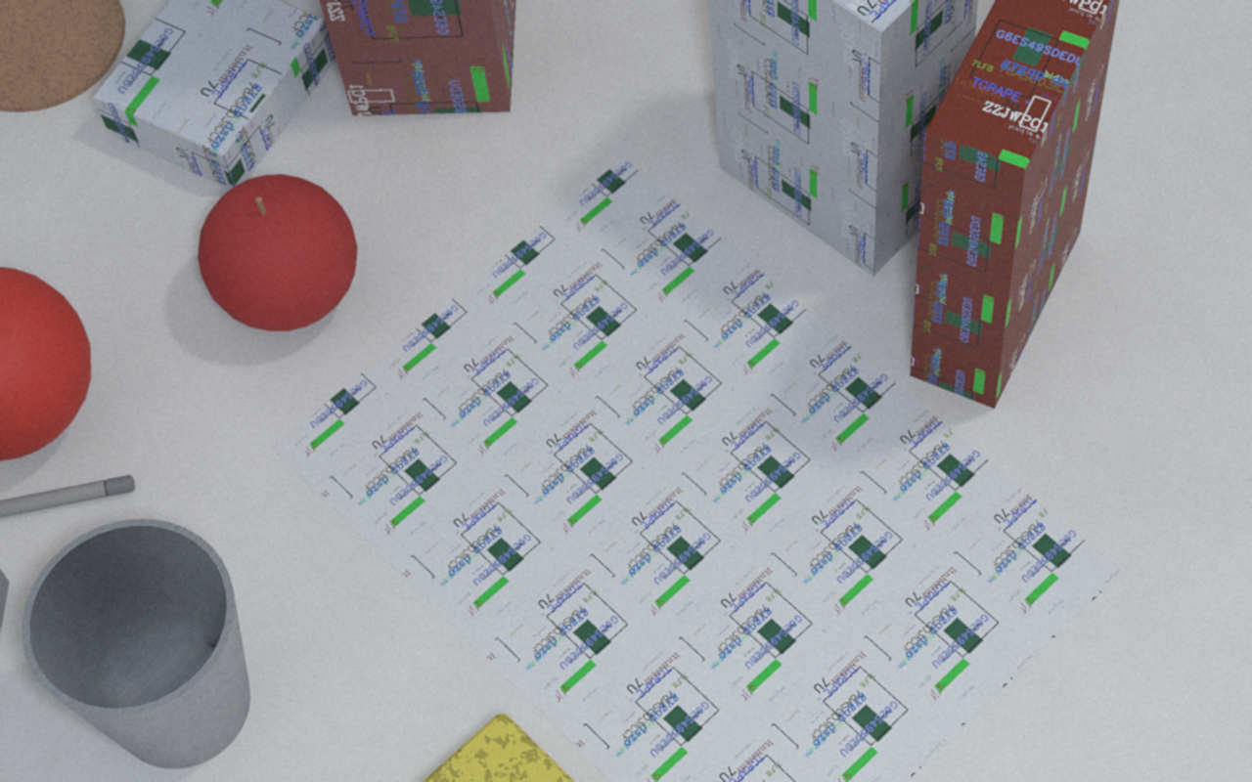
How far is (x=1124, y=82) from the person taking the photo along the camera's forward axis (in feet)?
3.64

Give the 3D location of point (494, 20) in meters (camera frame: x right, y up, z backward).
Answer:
(-0.058, 0.164, -1.071)

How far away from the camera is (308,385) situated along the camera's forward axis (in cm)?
106.2

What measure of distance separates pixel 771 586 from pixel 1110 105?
0.28 meters

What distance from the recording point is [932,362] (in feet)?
3.36

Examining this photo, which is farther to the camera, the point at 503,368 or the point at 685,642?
the point at 503,368

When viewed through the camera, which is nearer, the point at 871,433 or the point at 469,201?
the point at 871,433

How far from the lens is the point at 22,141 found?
1.14 m

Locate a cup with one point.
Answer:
[142,640]

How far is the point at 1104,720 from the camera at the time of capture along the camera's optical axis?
3.151ft

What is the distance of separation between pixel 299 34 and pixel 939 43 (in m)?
0.32

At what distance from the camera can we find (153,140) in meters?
1.11

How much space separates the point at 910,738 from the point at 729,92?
28.6 centimetres

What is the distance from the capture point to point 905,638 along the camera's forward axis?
983 millimetres

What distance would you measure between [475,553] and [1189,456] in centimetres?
30.1

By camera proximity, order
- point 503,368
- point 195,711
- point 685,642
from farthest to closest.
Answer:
point 503,368 → point 685,642 → point 195,711

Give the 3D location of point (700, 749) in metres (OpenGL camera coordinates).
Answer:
(0.030, -0.143, -0.966)

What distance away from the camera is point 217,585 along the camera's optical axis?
3.083 ft
